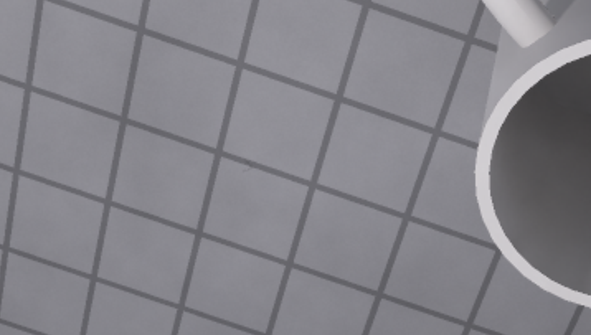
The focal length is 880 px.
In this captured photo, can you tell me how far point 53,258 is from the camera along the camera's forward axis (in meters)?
0.375

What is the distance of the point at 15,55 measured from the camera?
0.338 m

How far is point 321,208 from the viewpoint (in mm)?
332

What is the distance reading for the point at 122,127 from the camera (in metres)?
0.340

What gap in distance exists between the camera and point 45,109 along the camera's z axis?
34.5 centimetres

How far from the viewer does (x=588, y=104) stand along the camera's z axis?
0.283m

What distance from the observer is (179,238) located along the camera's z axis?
1.164 feet
